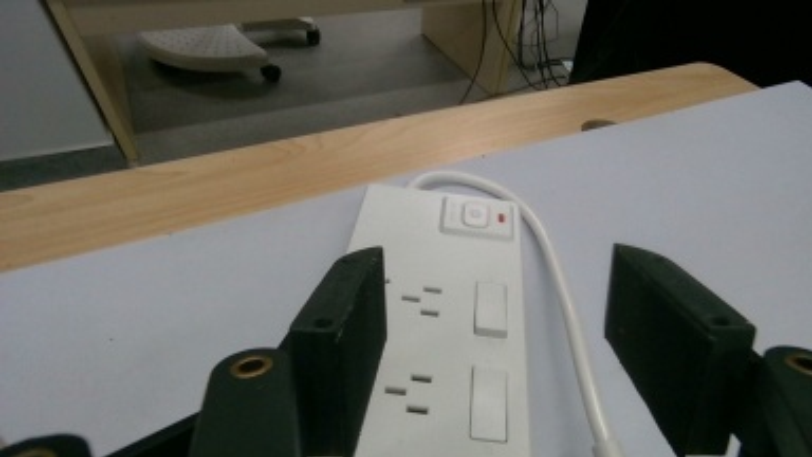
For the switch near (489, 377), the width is 0.5in.
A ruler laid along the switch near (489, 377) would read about 1.1in.
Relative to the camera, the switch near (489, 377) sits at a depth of 7.1in.
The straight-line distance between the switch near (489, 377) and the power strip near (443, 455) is 1.4in.
